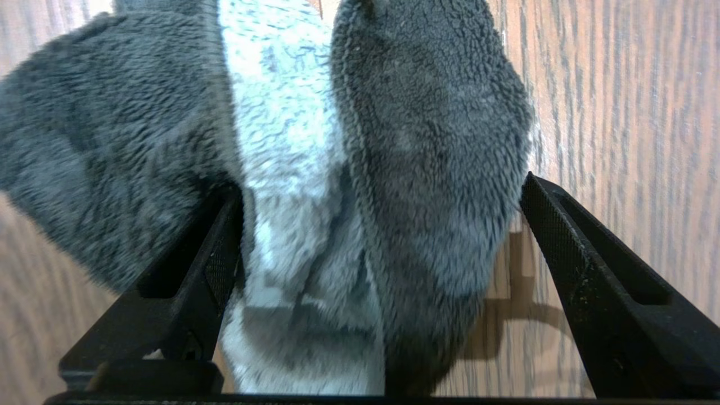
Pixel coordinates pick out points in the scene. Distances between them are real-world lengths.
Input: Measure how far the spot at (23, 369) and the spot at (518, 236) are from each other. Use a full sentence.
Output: The distance separating the spot at (23, 369) and the spot at (518, 236) is roughly 21.7cm.
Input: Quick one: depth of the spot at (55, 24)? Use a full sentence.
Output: The distance between the lens and the spot at (55, 24) is 14.2cm.
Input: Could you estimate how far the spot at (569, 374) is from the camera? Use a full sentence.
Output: The spot at (569, 374) lies at roughly 15.4cm from the camera.
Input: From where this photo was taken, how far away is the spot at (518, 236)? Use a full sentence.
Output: Looking through the camera, the spot at (518, 236) is about 14.6cm away.
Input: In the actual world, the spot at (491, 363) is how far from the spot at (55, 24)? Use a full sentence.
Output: From the spot at (491, 363) to the spot at (55, 24) it is 22.3cm.
